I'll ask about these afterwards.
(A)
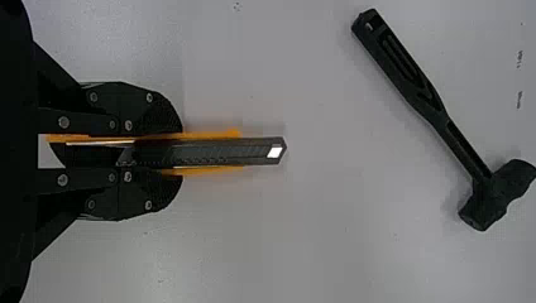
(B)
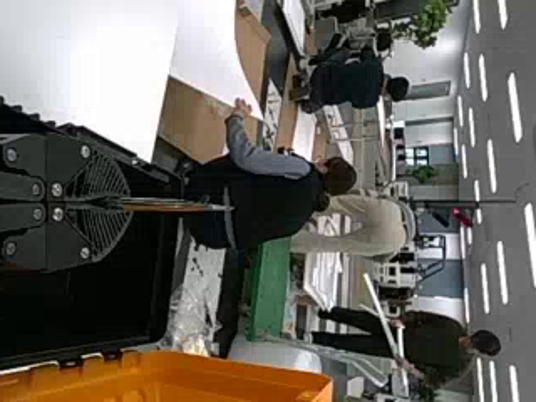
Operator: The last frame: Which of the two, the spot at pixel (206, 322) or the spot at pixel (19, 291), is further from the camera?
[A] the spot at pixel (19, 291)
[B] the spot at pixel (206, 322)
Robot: B
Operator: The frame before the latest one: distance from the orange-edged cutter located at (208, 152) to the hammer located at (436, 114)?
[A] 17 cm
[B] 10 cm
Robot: A
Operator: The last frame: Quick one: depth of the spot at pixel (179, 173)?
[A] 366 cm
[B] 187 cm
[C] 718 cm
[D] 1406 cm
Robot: B
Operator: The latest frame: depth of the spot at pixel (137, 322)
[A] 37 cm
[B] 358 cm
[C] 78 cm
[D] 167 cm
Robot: A
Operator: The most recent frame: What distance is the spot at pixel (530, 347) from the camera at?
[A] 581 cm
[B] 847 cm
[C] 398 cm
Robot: A
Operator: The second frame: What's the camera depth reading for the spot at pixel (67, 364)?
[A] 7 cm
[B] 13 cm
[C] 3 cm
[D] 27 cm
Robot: D
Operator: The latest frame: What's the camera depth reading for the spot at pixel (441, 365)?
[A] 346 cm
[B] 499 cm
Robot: A
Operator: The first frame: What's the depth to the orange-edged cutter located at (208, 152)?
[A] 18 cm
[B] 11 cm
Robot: A
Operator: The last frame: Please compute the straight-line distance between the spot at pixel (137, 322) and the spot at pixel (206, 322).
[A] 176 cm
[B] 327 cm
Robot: A
